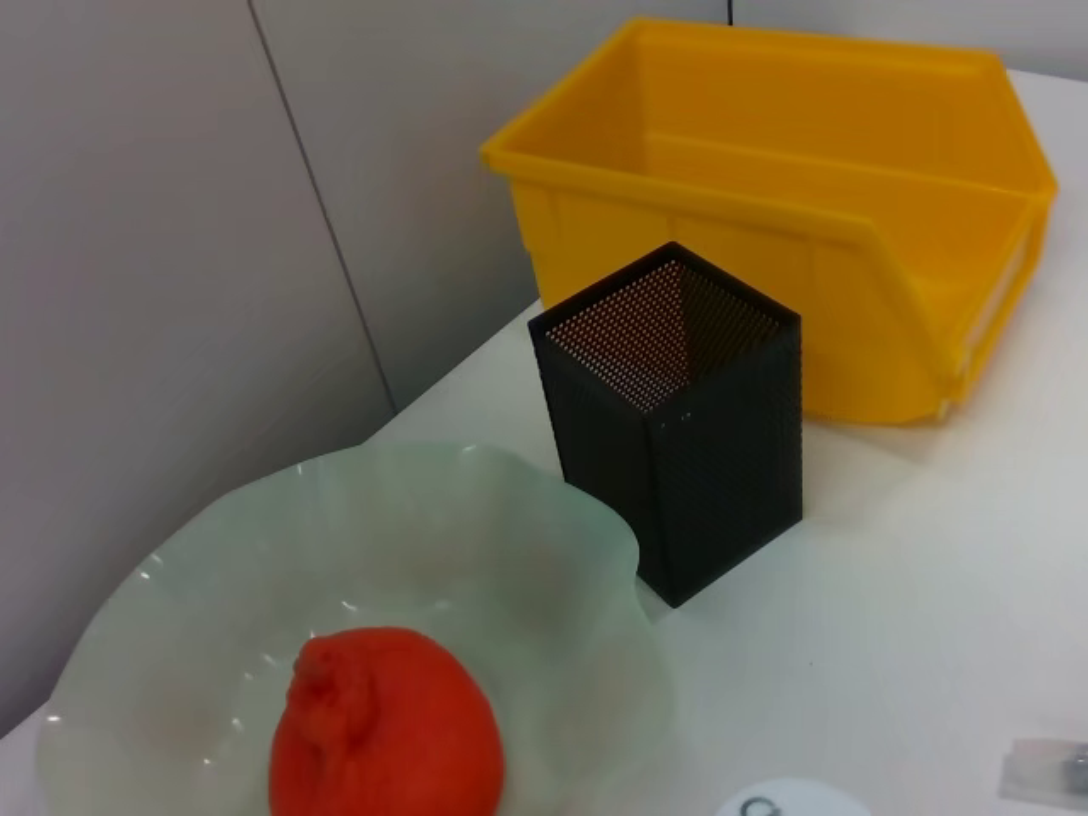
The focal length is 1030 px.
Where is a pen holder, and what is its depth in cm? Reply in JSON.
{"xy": [670, 364], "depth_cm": 44.0}
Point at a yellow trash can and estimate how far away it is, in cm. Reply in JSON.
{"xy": [871, 182], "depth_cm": 51.3}
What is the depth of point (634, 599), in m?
0.345
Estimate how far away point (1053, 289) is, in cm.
51.2
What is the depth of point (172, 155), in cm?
44.4
